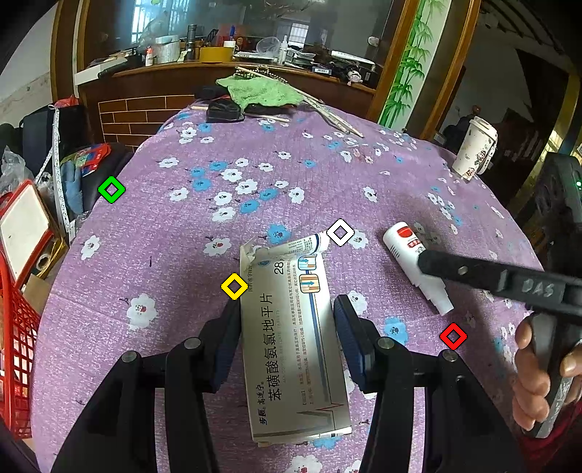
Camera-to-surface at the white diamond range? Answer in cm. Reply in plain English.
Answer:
Approximately 21.2 cm.
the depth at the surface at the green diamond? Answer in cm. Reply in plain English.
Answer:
It's roughly 18.4 cm from the lens.
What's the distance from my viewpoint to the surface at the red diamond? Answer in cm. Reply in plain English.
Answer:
Roughly 15.6 cm.
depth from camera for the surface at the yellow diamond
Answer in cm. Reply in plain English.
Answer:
Depth: 15.3 cm.
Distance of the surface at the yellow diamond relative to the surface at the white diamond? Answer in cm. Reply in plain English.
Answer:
Close to 11.3 cm.
